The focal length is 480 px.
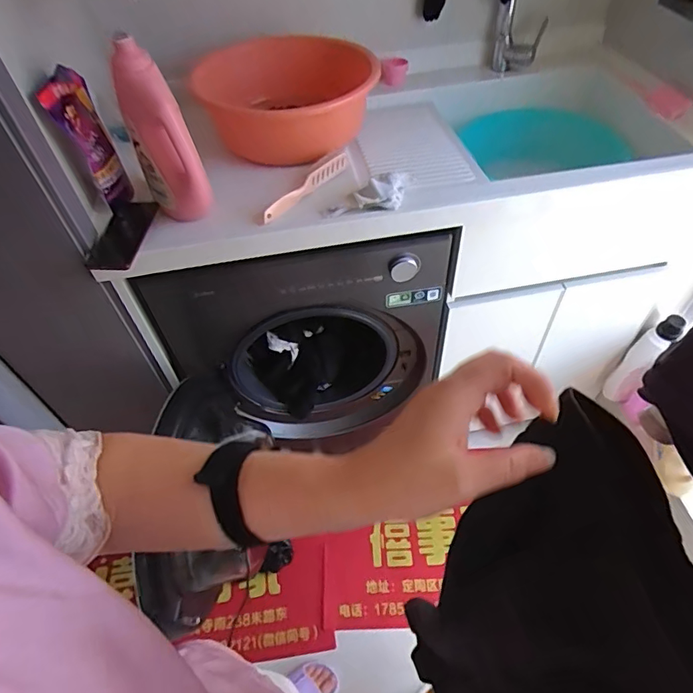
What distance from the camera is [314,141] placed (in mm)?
911

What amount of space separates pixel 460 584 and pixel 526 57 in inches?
47.72

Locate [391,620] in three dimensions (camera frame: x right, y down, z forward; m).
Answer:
(0.116, 0.706, 1.246)

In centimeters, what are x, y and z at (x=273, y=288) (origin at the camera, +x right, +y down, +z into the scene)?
(-13.6, -10.8, 90.2)

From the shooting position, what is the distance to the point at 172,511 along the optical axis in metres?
0.33

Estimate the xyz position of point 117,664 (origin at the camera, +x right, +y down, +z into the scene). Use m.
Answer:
(-0.123, 0.171, 0.260)

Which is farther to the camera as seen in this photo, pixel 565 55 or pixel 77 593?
pixel 565 55

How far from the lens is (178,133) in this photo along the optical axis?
707 mm

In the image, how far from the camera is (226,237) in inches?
31.38

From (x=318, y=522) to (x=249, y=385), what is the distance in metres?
1.00

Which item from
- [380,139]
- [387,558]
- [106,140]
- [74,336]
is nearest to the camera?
[106,140]

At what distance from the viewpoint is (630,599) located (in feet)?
1.04

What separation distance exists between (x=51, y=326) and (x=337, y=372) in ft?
2.21

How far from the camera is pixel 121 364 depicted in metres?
0.94

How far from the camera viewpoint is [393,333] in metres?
1.15

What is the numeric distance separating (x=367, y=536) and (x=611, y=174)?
3.459ft

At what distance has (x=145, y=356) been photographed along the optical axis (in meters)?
0.94

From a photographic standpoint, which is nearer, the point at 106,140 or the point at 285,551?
the point at 106,140

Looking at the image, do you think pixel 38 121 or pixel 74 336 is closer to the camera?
pixel 38 121

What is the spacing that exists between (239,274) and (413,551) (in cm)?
91.5

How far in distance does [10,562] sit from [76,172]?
0.69 meters

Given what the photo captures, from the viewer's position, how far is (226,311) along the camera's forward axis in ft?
2.99

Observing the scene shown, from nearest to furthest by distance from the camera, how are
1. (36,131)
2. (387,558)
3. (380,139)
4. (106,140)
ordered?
1. (36,131)
2. (106,140)
3. (380,139)
4. (387,558)
